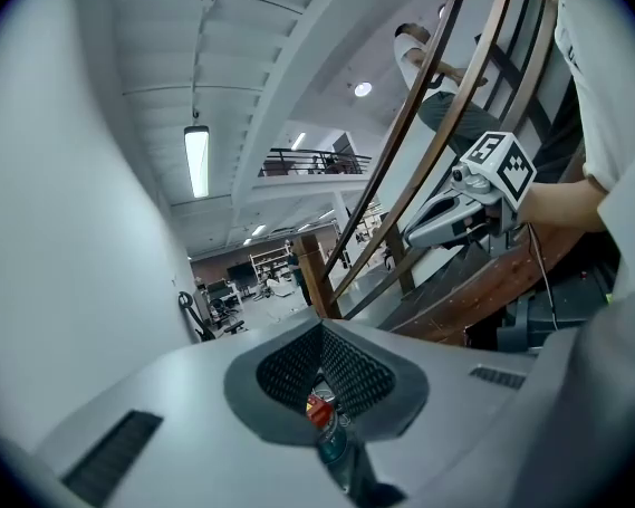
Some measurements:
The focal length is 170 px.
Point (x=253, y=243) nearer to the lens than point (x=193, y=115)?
no
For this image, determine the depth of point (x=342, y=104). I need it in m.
3.79 meters
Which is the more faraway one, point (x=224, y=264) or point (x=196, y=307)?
point (x=224, y=264)
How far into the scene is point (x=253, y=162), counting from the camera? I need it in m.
1.81 meters
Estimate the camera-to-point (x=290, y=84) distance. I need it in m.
0.89 meters
